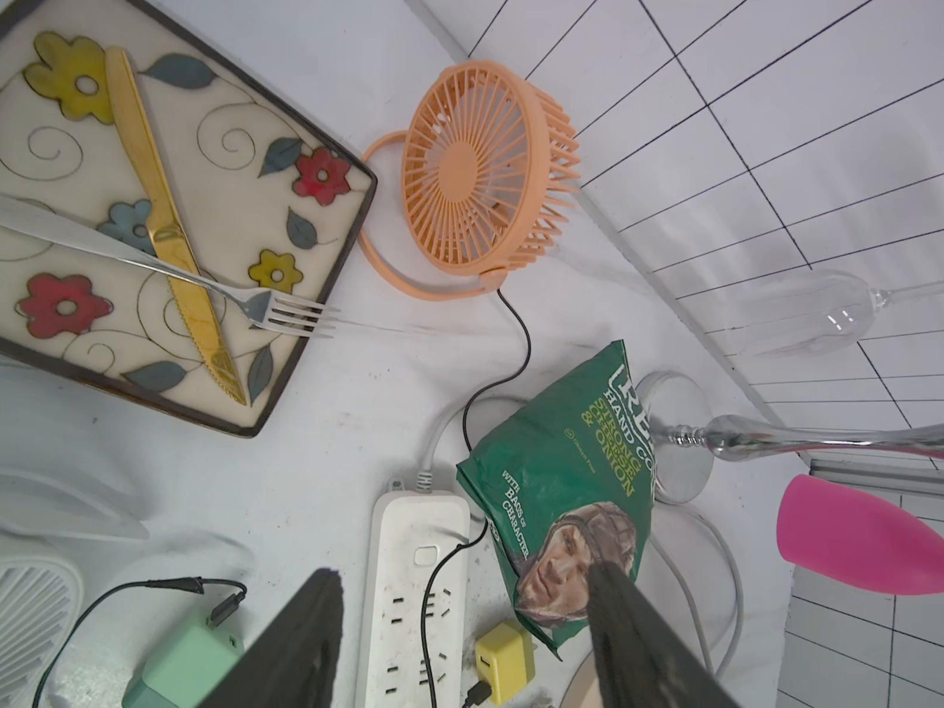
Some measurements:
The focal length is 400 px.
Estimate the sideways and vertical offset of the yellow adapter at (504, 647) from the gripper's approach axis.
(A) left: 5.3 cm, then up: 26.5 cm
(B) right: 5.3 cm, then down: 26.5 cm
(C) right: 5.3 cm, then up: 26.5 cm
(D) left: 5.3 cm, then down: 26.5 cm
(B)
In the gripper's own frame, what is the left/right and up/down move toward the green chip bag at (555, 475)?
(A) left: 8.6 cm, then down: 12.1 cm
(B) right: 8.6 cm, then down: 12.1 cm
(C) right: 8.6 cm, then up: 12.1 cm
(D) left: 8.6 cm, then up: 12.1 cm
(B)
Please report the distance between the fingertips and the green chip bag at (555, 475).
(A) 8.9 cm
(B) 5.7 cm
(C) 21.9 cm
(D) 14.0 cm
(C)
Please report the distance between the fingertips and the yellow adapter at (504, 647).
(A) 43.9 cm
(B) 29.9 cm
(B)
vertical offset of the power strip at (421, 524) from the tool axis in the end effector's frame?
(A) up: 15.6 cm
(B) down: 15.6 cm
(B)
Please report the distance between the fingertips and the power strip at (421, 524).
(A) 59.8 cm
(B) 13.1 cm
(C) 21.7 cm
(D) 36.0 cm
(C)
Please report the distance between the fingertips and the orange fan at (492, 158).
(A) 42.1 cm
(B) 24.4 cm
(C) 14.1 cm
(B)
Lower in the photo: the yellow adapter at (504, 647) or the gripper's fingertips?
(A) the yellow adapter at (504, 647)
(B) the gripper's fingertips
(A)
